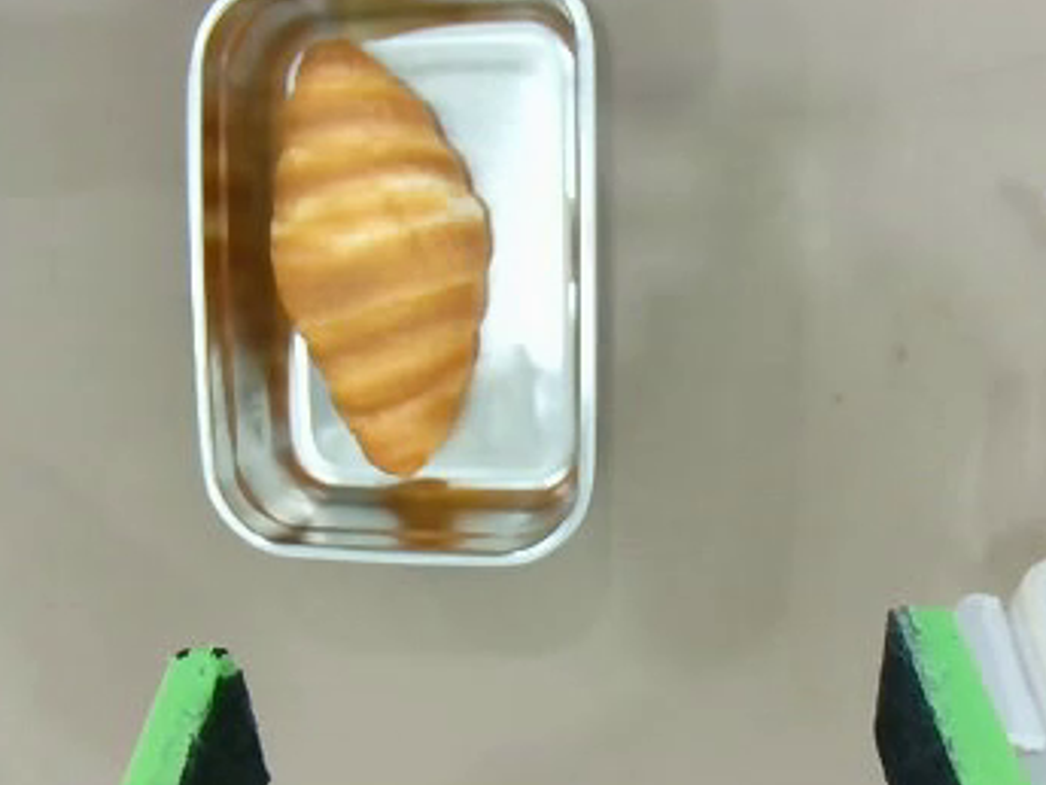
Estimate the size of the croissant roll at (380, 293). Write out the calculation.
Physical size ≈ 13.5 cm
Opposite edges: (380, 65), (380, 467)
Apparent size = 467 - 65 = 402 px
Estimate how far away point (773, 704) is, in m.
0.40
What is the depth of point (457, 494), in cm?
39.2
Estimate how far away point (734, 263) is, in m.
0.37
